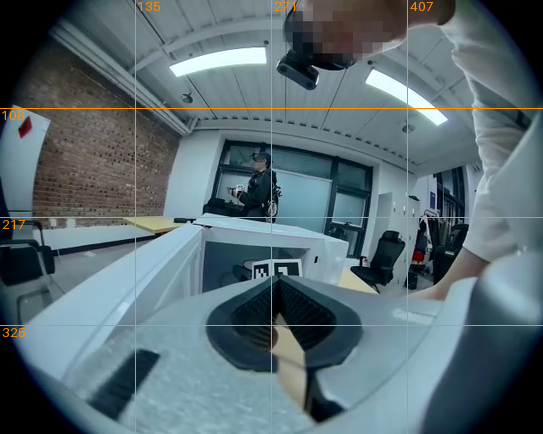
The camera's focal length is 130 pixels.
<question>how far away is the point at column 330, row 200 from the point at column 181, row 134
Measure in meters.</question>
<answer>3.61 metres</answer>
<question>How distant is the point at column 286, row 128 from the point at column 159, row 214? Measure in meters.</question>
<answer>3.38 metres</answer>
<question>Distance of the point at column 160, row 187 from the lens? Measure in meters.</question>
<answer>2.24 metres</answer>
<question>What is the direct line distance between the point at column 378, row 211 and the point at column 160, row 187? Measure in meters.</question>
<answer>4.75 metres</answer>
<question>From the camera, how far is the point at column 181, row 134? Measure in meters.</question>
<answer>2.23 metres</answer>
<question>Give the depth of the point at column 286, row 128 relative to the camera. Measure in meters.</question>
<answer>2.28 metres</answer>
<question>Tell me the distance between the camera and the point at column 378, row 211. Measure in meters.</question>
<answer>2.30 metres</answer>
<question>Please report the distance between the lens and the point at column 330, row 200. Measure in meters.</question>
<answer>2.58 metres</answer>
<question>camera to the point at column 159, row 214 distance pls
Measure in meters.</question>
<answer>2.39 metres</answer>
